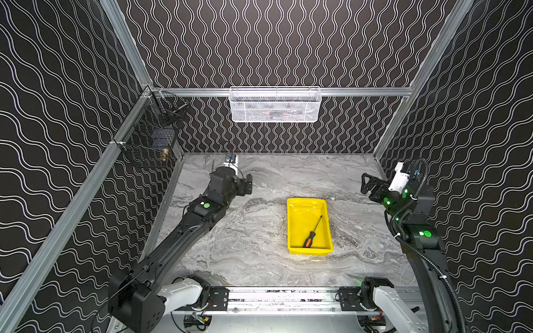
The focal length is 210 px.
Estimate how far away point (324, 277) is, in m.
0.81
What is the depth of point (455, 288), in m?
0.73
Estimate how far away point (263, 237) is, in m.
0.91
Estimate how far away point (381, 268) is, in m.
0.83
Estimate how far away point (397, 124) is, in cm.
107.0
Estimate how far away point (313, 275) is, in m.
0.81
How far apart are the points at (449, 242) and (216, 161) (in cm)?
109.8
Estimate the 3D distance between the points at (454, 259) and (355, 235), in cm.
33.0
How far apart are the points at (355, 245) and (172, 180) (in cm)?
99.6
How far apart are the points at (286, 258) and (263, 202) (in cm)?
28.6
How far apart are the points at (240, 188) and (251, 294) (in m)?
0.41
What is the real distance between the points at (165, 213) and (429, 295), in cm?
101.6
